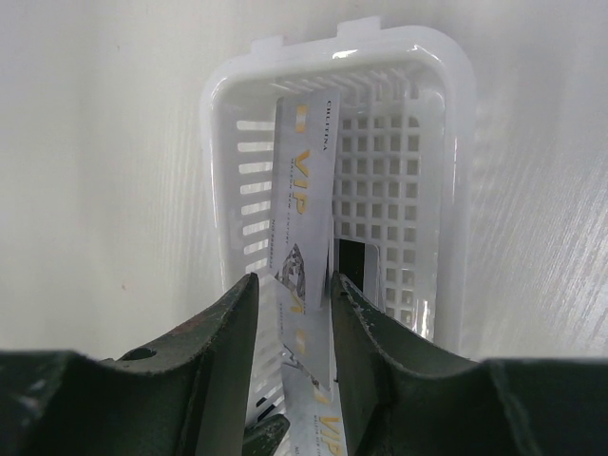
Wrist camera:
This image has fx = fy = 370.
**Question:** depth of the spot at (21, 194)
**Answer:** About 0.295 metres from the camera.

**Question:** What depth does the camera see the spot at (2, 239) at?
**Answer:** Close to 0.325 metres.

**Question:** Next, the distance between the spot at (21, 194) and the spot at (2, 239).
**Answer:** 0.063 metres

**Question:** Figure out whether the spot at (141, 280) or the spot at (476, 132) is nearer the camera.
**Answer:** The spot at (476, 132) is closer to the camera.

